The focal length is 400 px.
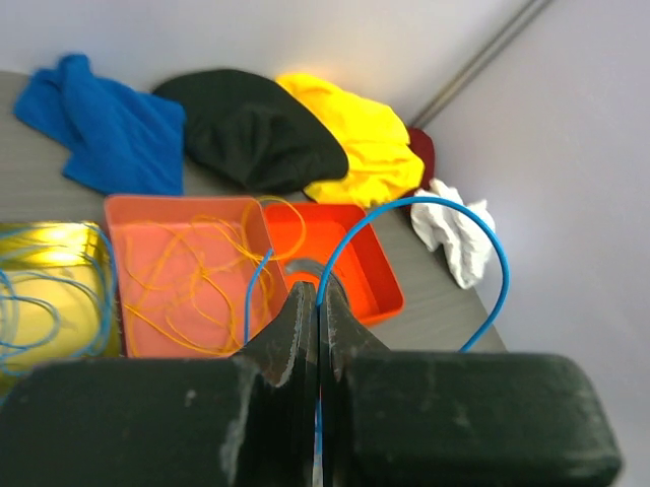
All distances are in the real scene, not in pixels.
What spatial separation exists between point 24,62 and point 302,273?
0.439m

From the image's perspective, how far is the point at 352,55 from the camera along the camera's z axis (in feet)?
2.225

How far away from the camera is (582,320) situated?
27.05 inches

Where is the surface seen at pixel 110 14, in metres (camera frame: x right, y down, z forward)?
(-0.260, -0.279, 0.475)

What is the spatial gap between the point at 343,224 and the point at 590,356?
48.4cm

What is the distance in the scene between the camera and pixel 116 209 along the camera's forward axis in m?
0.434

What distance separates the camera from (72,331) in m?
0.384

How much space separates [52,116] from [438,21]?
604 mm

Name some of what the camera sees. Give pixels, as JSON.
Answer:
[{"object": "blue cable", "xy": [444, 200]}]

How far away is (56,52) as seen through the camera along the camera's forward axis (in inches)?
19.30

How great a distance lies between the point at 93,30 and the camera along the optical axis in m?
0.485

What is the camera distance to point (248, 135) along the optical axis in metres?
0.554

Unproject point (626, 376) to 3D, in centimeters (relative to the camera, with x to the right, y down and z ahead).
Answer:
(49.0, 21.4, 64.3)

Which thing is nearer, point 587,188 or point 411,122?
point 587,188

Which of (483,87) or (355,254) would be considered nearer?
(355,254)

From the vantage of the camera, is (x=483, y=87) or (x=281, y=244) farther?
(x=483, y=87)

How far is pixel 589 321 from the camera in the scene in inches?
26.73

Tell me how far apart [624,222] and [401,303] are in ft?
1.286
